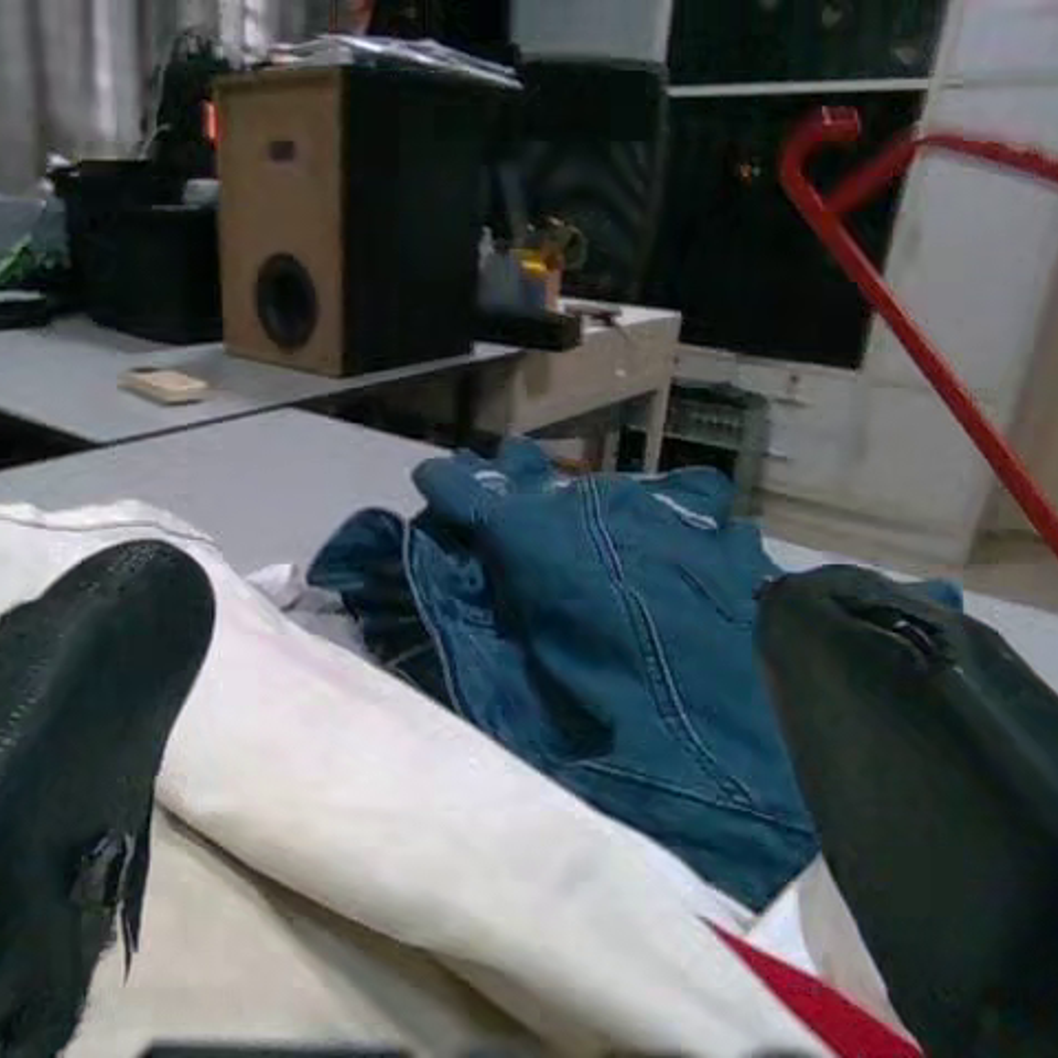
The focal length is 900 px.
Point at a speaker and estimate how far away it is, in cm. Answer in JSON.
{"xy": [347, 164], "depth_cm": 96.4}
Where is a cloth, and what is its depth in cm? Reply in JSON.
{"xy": [322, 781], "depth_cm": 23.8}
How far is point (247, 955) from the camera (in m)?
0.192
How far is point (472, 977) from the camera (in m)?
0.184
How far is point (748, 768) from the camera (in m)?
0.334
